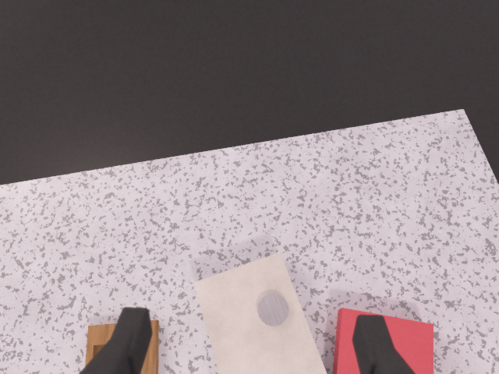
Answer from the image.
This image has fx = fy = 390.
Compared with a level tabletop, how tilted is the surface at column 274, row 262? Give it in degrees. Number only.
0

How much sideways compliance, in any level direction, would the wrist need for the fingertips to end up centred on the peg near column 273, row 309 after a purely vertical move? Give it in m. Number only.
0.04

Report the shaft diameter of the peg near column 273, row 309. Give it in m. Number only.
0.04

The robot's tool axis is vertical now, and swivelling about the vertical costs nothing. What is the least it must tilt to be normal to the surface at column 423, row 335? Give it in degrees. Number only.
0

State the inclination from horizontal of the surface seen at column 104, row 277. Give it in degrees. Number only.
0

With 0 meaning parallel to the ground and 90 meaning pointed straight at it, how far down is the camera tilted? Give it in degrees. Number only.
67

